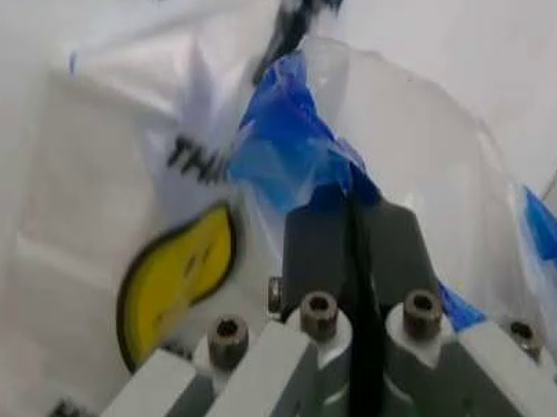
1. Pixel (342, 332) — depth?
Roughly 8.6 centimeters.
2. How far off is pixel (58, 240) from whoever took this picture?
Roughly 32.0 centimeters.
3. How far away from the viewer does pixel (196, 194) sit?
Roughly 31.7 centimeters.
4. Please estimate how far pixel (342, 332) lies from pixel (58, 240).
Roughly 28.6 centimeters.
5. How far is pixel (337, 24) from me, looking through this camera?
Roughly 38.7 centimeters.
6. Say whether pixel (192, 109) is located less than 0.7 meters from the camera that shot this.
Yes.
